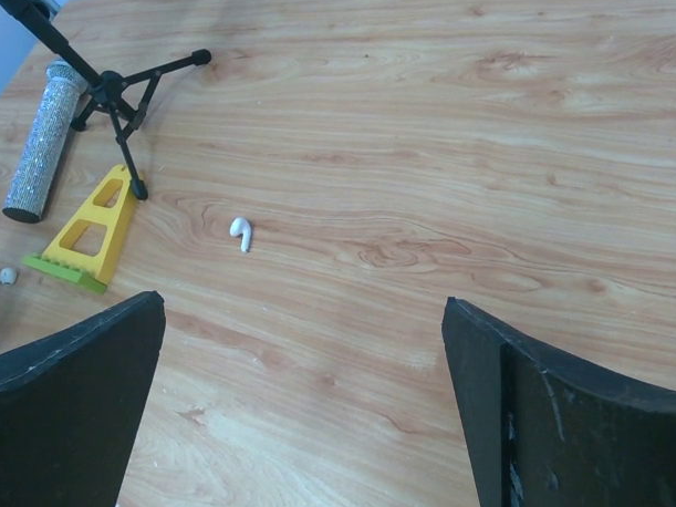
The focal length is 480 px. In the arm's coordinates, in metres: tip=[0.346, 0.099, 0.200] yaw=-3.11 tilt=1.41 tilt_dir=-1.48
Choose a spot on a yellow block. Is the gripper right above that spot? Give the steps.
Yellow block: pixel (115, 215)
Spot straight below the gripper: (419, 414)
Offset right in the picture ≈ -0.280 m
Offset up in the picture ≈ 0.206 m
Picture right, in the arm's axes = (cos(yaw), sin(yaw)) = (cos(-3.11), sin(-3.11)) = (-1.000, -0.032)
Picture up, in the arm's axes = (-sin(yaw), cos(yaw)) = (0.032, -1.000)
Move = offset right × picture right + offset up × picture up = -0.280 × (-1.000, -0.032) + 0.206 × (0.032, -1.000) = (0.287, -0.197) m
New position = tip + move = (0.346, 0.099) + (0.287, -0.197) = (0.633, -0.098) m
Length of the move = √(0.287² + (-0.197)²) = 0.348 m
Lined up (within 0.02 m)? 0.348 ≥ 0.02, so no
